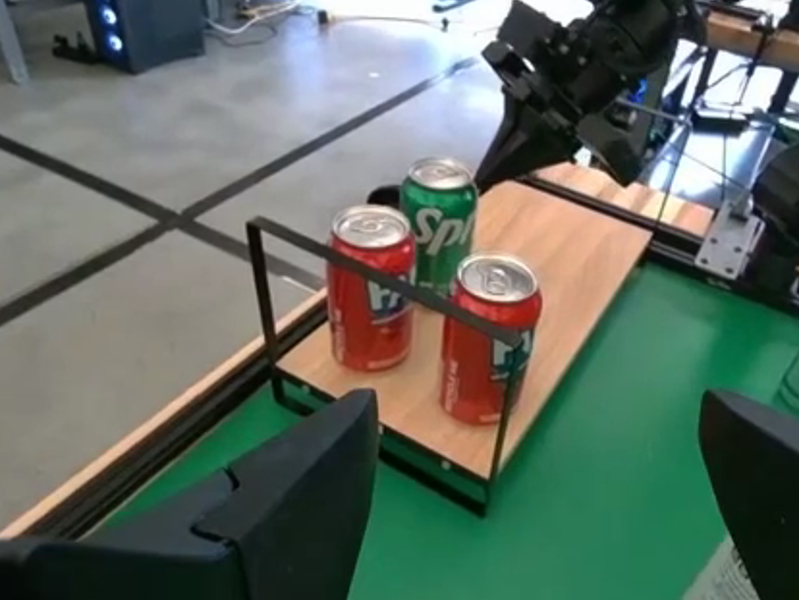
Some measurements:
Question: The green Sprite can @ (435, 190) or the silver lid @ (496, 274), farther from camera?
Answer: green Sprite can

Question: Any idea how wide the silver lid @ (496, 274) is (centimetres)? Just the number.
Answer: 5.2

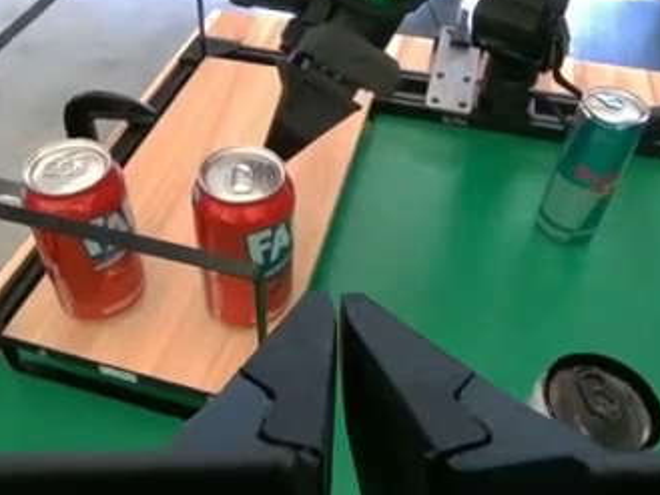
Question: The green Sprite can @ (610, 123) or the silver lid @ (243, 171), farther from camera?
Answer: green Sprite can

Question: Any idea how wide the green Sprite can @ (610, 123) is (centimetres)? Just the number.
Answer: 4.8

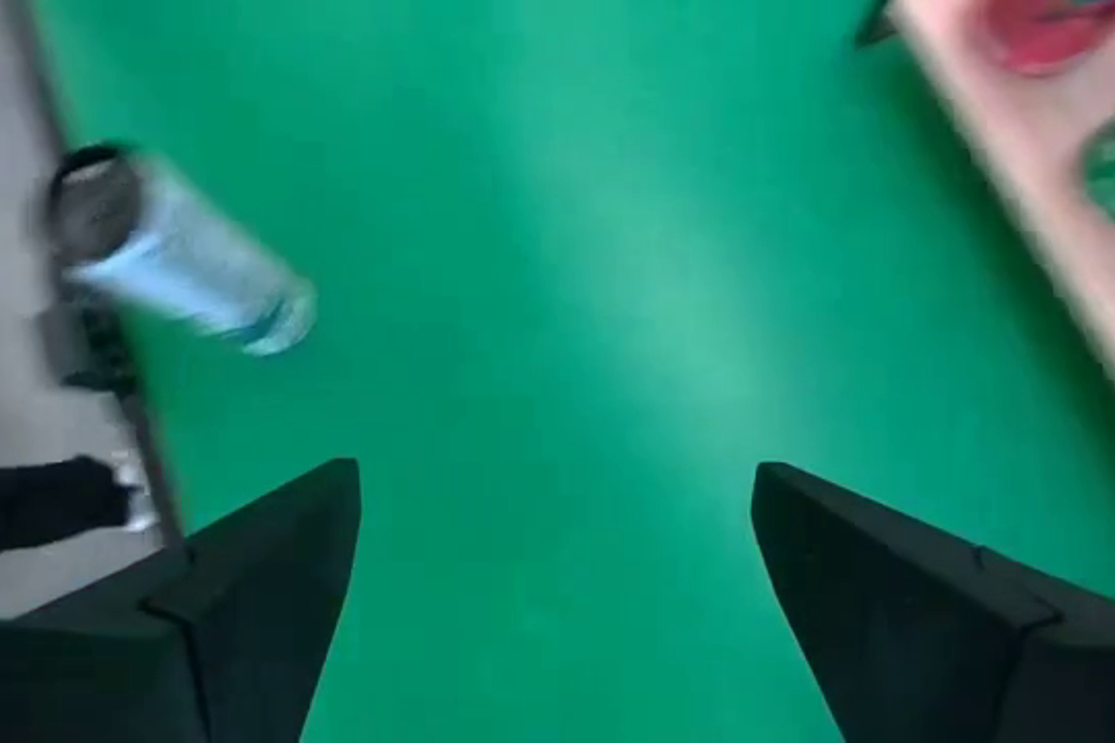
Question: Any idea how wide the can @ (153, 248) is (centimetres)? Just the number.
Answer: 5.9

